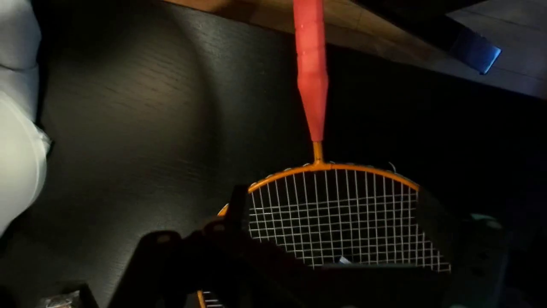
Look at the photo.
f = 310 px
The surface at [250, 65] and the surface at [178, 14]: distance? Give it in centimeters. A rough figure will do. They're about 8 centimeters apart.
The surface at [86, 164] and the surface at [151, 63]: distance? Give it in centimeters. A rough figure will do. They're about 13 centimeters apart.
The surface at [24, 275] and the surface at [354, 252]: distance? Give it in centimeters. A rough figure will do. They're about 39 centimeters apart.
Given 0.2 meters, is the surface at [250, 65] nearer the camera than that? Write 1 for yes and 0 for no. 0
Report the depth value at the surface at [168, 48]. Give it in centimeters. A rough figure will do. The camera is 29 centimeters from the surface at [168, 48].
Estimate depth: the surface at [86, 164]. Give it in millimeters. The camera is 332 millimeters from the surface at [86, 164].
